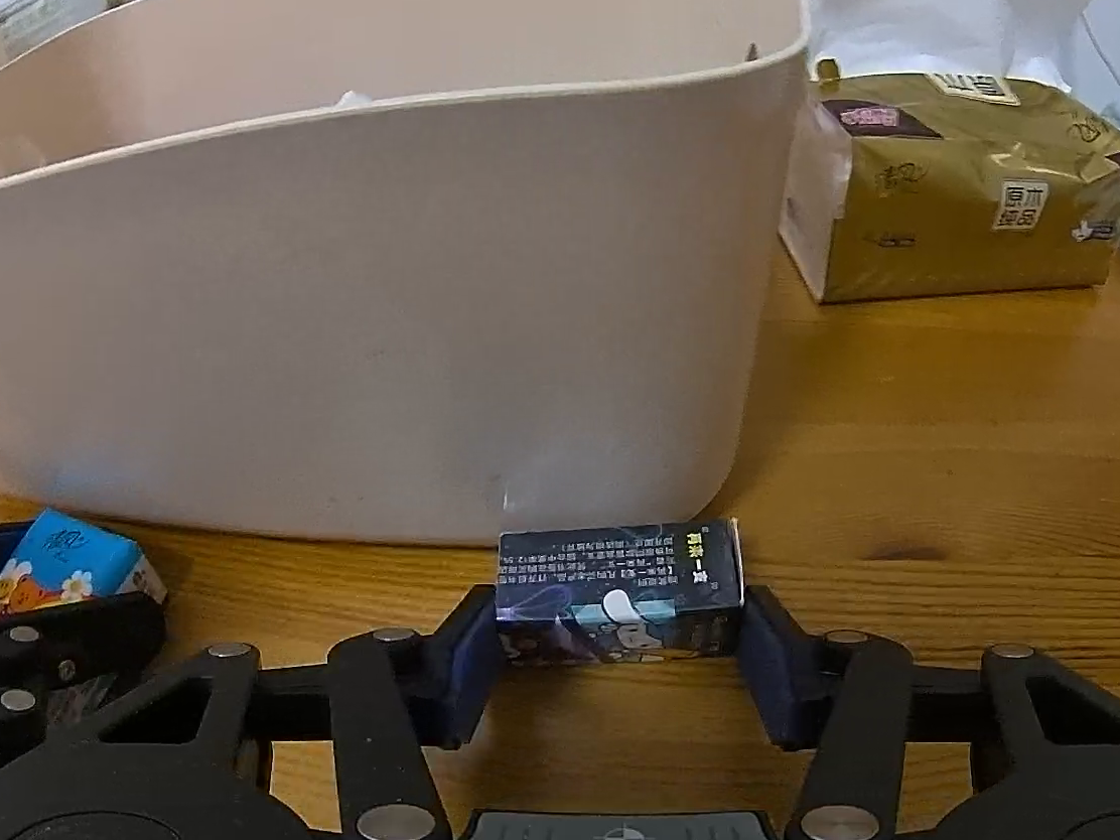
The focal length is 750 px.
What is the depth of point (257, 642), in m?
0.163
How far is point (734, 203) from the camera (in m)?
0.111
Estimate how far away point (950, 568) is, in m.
0.175
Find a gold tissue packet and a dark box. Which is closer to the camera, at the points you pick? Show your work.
Gold tissue packet: at (923, 184), depth ~ 21.5 cm
Dark box: at (660, 588), depth ~ 13.4 cm
Depths: 13.4 < 21.5
Answer: dark box
